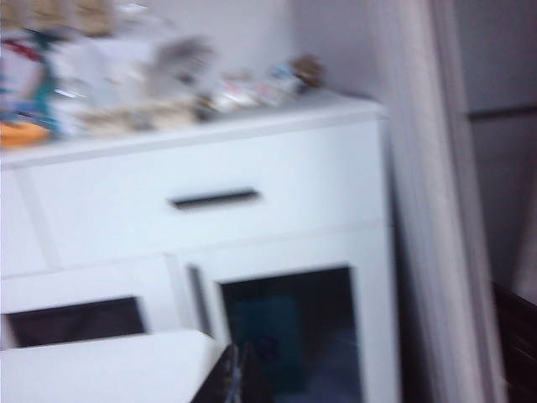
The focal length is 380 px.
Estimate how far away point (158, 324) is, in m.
0.725
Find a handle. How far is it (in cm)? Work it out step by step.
Pixel: (247, 193)
Edges: (171, 204), (258, 192)
Size in pixels = sqrt((258 - 171)^2 + (204 - 192)^2) = 88 px
True size: about 15.1 cm
Distance from the camera = focal length * true size / size in pixels = 380 * 15.1 / 88 = 65.2 cm
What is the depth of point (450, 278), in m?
0.564
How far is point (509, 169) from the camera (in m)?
1.502
